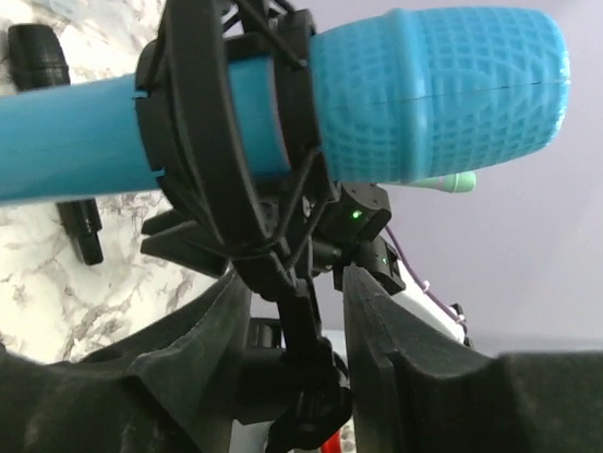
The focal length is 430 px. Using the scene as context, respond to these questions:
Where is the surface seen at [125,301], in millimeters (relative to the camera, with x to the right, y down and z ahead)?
(-216, 93, 533)

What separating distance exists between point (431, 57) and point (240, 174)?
50mm

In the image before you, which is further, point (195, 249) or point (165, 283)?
point (165, 283)

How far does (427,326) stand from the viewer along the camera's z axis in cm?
8.9

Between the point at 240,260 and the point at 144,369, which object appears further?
the point at 240,260

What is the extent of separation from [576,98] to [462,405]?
951 millimetres

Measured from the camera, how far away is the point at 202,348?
0.09 m

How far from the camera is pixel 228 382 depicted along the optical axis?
11.4 cm

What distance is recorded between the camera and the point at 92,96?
0.350 feet

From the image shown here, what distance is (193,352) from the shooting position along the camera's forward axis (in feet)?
0.27

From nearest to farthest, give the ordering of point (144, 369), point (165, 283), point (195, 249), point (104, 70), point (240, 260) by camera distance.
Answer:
1. point (144, 369)
2. point (240, 260)
3. point (195, 249)
4. point (104, 70)
5. point (165, 283)

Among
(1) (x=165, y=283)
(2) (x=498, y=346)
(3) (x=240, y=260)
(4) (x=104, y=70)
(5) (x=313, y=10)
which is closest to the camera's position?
(3) (x=240, y=260)

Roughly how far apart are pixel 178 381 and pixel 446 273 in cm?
90.8

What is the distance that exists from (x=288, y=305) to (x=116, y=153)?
6.1 centimetres

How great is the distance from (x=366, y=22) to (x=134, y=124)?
0.198ft

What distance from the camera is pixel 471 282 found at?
2.977 ft

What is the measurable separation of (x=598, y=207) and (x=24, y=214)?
954mm

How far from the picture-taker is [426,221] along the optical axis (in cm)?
89.9

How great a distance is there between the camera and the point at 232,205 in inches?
3.31

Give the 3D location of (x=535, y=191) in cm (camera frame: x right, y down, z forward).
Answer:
(47.7, -7.1, 84.4)

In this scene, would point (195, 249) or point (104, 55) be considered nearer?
point (195, 249)

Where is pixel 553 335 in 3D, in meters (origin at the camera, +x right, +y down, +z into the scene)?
(0.543, 0.235, 0.894)

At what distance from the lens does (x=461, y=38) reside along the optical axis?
0.09 meters
